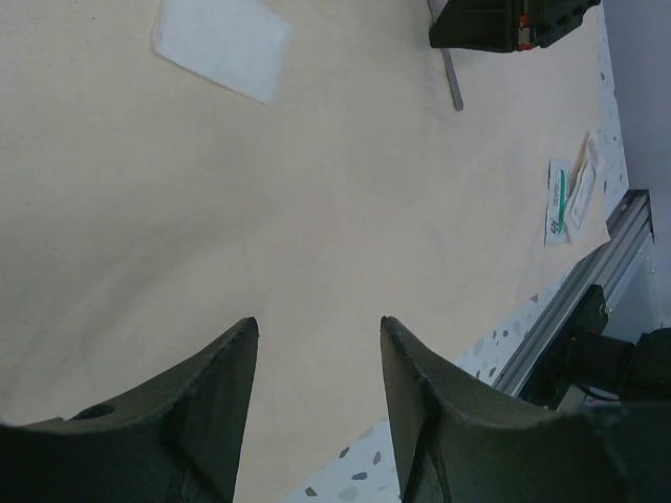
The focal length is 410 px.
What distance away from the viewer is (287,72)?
0.786 ft

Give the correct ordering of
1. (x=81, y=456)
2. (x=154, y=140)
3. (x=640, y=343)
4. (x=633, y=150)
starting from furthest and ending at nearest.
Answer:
(x=633, y=150) → (x=640, y=343) → (x=154, y=140) → (x=81, y=456)

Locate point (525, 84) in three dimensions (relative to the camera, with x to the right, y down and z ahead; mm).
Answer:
(177, -164, 391)

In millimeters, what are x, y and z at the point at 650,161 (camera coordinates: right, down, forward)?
(444, -134, 582)

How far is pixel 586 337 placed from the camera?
1.603 feet

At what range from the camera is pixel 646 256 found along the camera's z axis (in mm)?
644

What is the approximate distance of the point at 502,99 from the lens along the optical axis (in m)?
0.37

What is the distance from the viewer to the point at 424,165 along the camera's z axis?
319 millimetres

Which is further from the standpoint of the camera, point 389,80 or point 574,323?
point 574,323

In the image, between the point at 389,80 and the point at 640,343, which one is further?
the point at 640,343

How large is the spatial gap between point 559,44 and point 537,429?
49.1 cm

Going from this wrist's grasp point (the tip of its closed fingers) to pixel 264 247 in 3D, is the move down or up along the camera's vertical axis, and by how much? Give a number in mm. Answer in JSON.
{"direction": "up", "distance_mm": 29}

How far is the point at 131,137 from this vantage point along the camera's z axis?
0.638 feet

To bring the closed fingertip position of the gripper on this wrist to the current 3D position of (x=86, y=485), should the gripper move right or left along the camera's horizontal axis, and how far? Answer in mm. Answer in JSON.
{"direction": "left", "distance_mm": 24}

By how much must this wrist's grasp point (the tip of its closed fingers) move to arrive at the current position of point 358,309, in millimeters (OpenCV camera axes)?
(20, 15, 146)

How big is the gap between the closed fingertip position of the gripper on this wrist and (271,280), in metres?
0.11

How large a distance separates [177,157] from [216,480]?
0.16 metres

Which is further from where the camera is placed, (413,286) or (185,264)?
(413,286)

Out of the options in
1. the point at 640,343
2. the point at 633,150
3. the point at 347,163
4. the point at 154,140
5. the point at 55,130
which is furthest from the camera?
the point at 633,150

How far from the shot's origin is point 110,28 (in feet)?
0.60

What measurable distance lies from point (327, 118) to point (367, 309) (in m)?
0.14

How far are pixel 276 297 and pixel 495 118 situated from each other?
0.26 metres

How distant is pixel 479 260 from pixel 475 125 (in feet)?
0.40

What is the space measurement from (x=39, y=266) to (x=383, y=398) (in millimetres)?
244

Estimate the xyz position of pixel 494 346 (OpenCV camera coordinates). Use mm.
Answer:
(155, 93, 415)

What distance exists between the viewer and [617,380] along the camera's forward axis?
1.436 ft

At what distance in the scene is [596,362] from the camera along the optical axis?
458 mm
